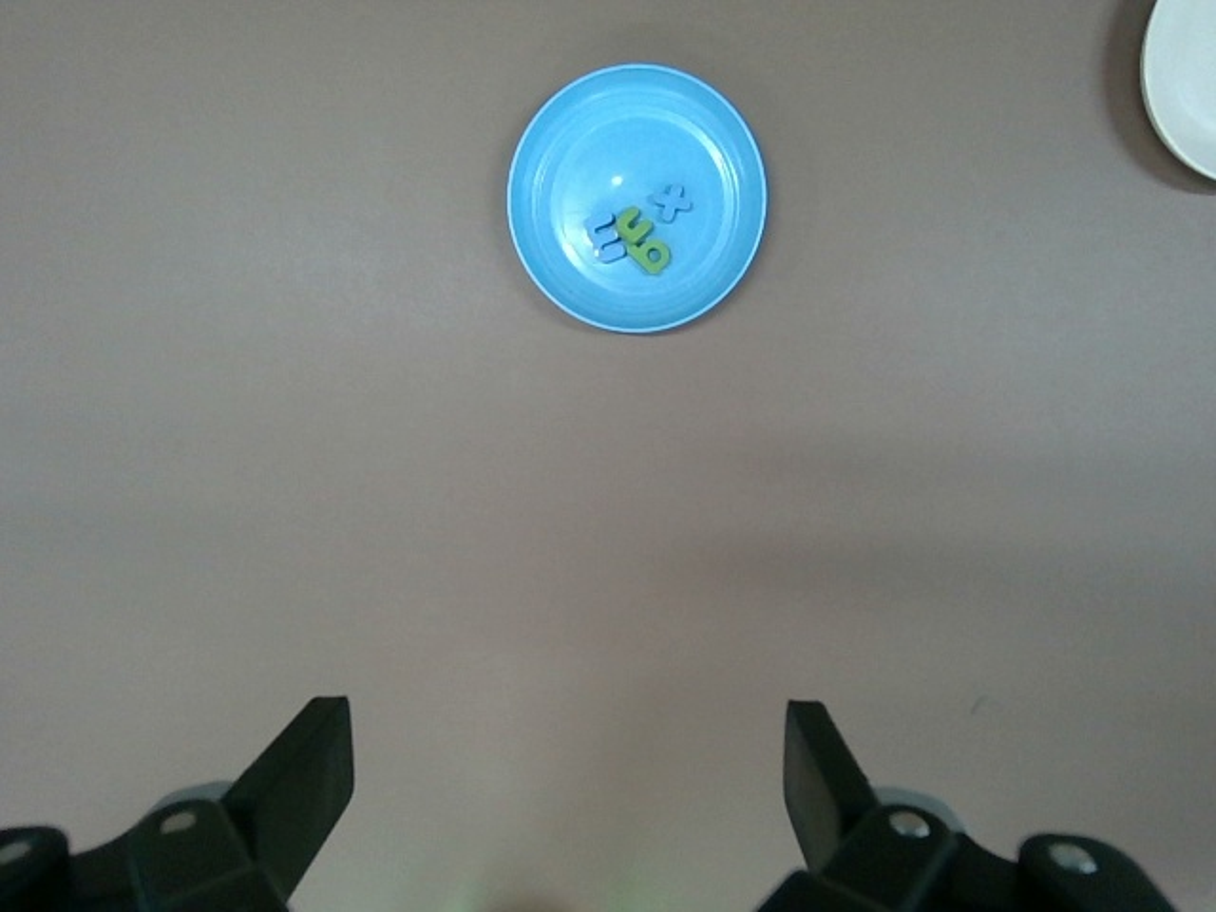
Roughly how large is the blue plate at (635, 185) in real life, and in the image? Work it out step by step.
Real size ≈ 19.9 cm
Edge pixels: (637, 65), (637, 331)
Size in pixels = 331 - 65 = 266 px
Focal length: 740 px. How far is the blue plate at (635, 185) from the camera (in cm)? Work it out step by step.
Depth = focal length × real size / size in pixels = 740 × 19.9 / 266 = 55.4 cm
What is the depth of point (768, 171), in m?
0.583
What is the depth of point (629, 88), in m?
0.561
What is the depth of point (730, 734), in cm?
65.7
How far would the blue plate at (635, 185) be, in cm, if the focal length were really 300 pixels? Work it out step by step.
Depth = focal length × real size / size in pixels = 300 × 19.9 / 266 = 22.4 cm
